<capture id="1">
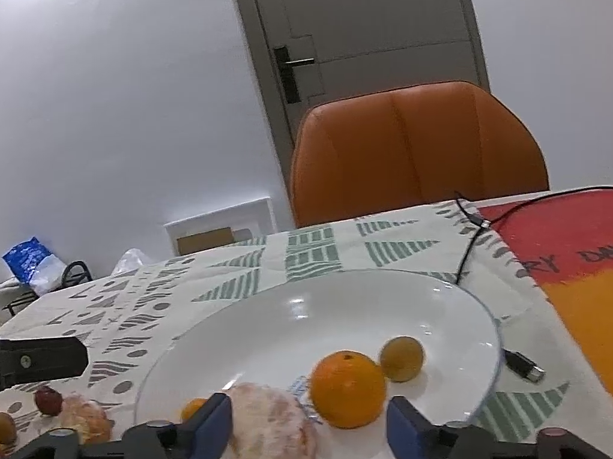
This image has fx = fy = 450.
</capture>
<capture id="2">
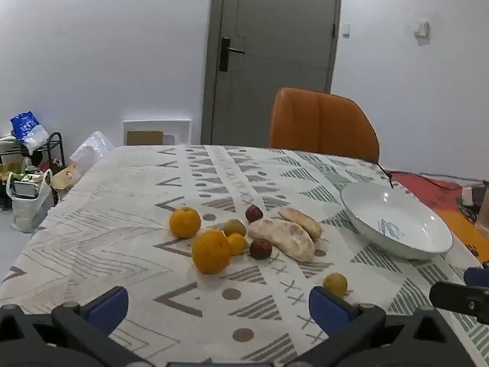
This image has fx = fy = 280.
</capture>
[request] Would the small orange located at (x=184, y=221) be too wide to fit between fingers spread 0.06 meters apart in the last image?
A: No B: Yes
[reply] A
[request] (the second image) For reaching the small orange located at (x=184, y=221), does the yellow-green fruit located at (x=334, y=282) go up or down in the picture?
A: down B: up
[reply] B
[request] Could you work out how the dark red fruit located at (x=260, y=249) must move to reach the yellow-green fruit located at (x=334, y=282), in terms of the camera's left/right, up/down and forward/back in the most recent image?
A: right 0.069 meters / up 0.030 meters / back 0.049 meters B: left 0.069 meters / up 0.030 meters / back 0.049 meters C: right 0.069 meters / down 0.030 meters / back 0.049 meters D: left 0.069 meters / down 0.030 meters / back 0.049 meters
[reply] C
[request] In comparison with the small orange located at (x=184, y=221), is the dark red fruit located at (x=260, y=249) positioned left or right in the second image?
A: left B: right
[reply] B
